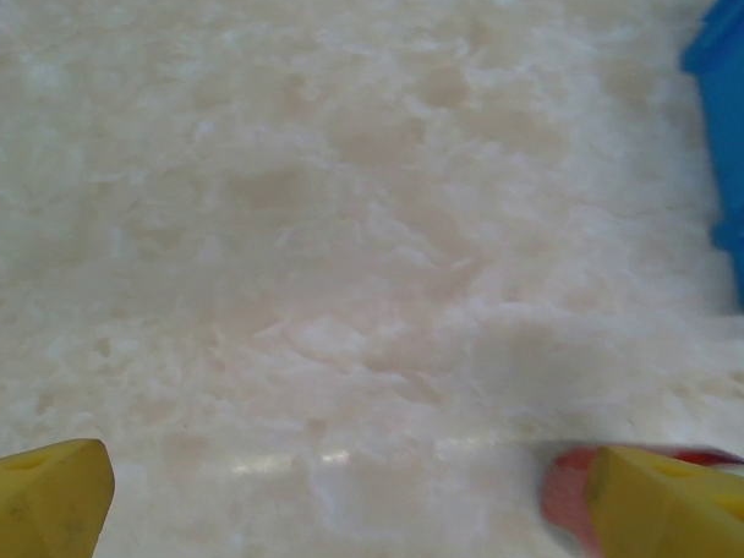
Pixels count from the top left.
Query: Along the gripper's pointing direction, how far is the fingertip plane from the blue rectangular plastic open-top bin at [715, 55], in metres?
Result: 0.289 m
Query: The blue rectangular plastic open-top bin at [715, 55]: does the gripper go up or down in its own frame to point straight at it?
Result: up
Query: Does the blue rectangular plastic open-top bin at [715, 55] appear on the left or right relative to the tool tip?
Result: right
